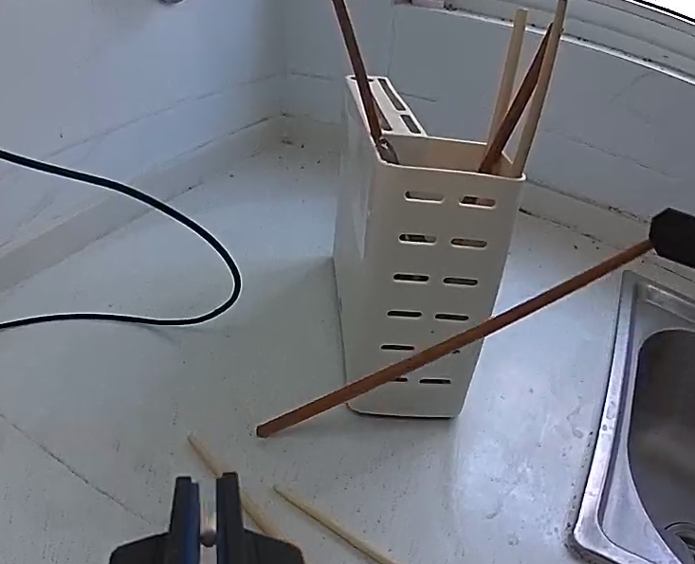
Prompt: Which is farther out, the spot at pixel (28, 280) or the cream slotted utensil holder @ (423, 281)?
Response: the spot at pixel (28, 280)

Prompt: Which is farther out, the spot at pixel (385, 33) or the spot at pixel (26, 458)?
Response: the spot at pixel (385, 33)

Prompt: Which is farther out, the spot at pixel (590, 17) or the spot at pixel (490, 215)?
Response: the spot at pixel (590, 17)

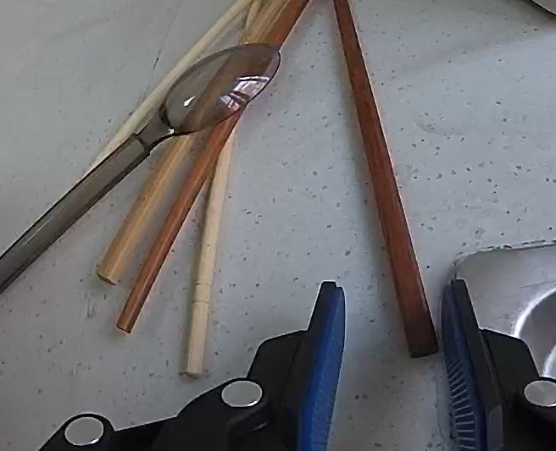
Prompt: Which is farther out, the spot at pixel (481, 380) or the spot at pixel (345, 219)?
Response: the spot at pixel (345, 219)

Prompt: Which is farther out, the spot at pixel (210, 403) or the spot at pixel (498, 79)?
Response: the spot at pixel (498, 79)

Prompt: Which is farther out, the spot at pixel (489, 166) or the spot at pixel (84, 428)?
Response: the spot at pixel (489, 166)

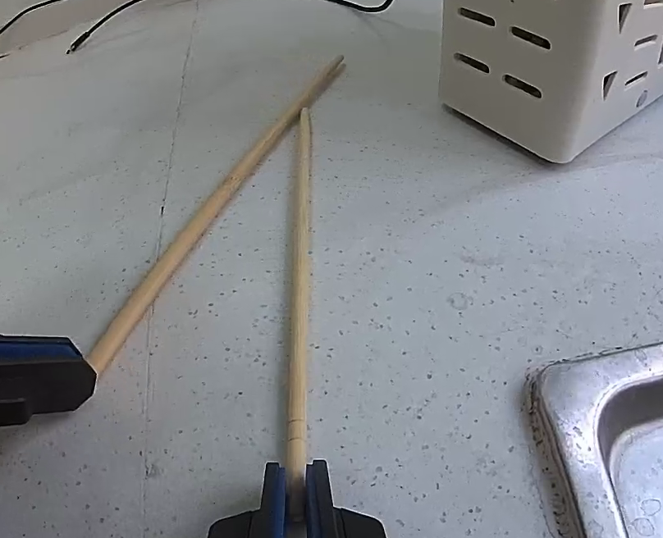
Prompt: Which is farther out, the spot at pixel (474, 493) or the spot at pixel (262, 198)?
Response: the spot at pixel (262, 198)

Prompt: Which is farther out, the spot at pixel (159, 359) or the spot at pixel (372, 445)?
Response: the spot at pixel (159, 359)

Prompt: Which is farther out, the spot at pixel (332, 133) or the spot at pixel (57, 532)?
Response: the spot at pixel (332, 133)

